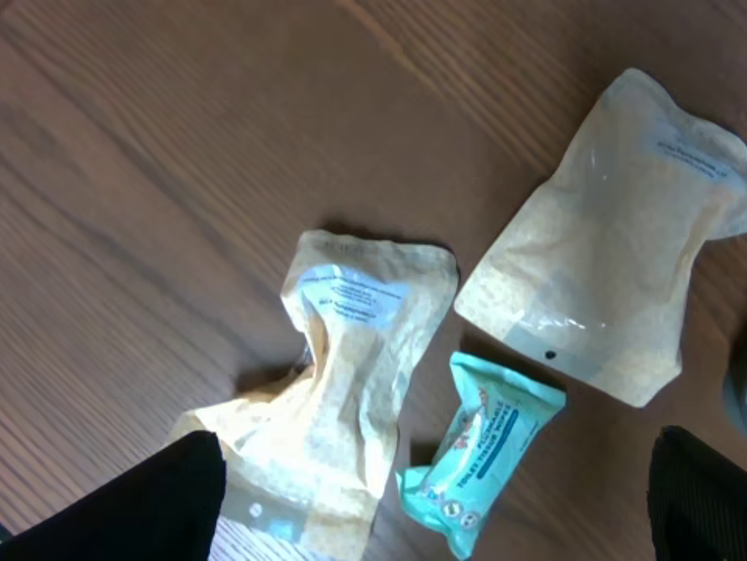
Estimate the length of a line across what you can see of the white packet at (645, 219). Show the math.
Actual size ≈ 20.6 cm
Edge pixels: (548, 363), (711, 123)
Apparent size = √((711 - 548)² + (363 - 123)²) = 290 px
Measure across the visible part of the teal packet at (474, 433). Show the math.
Actual size ≈ 11.9 cm
Edge pixels: (419, 522), (513, 372)
Apparent size = √((513 - 419)² + (522 - 372)²) = 177 px
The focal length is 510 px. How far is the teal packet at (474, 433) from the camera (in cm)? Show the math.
Depth = focal length · actual size / apparent size = 510 · 11.9 / 177 = 34.3 cm
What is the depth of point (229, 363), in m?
0.371
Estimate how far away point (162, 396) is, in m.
0.370
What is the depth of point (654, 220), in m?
0.326
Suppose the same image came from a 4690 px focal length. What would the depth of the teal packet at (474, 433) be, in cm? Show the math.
Depth = focal length · actual size / apparent size = 4690 · 11.9 / 177 = 315.3 cm
